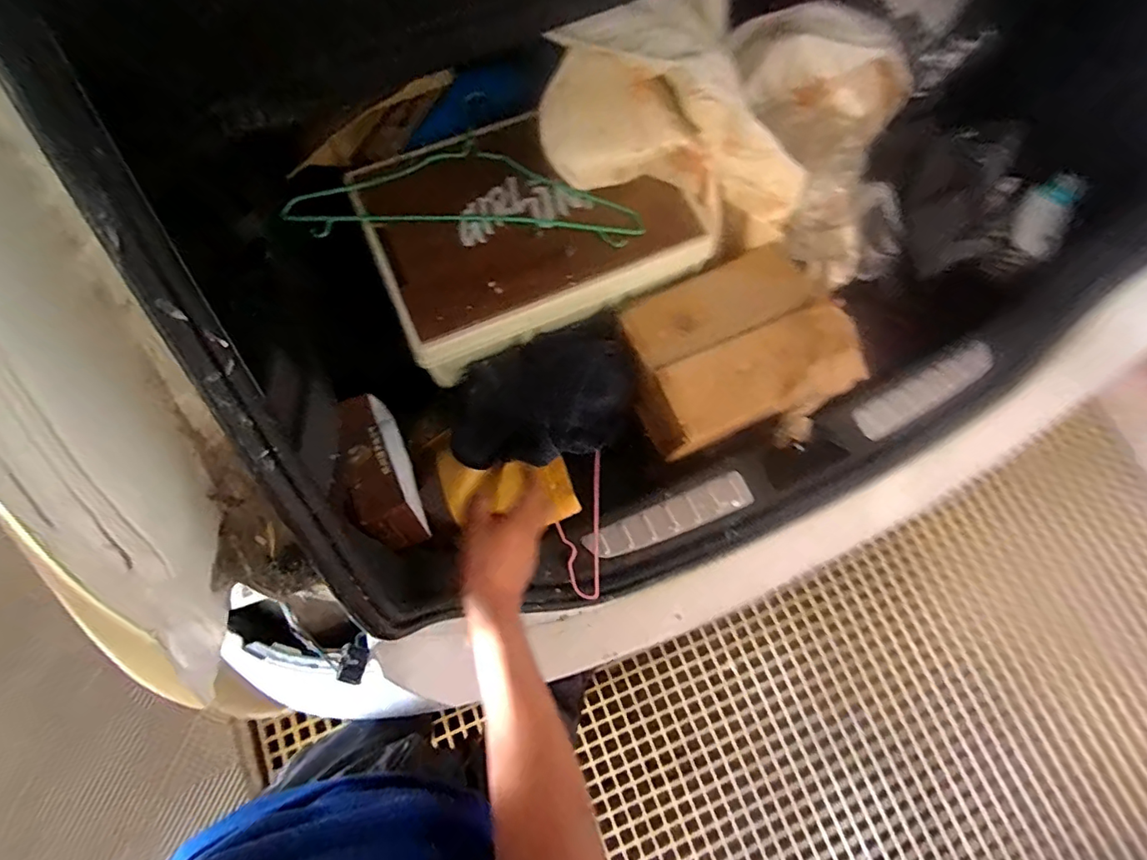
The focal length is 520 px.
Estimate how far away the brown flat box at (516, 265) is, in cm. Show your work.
Edge pixels: (398, 319), (680, 189)
Actual size ≈ 41.8 cm
Size in pixels = √((680 − 398)² + (319 − 189)²) = 311 px
Distance from the camera = focal length × actual size / size in pixels = 520 × 41.8 / 311 = 69.9 cm
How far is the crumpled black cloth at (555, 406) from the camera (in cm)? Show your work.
Edge pixels: (451, 423), (636, 377)
Actual size ≈ 26.4 cm
Size in pixels = √((636 − 451)² + (423 − 377)²) = 191 px
Distance from the camera = focal length × actual size / size in pixels = 520 × 26.4 / 191 = 71.9 cm
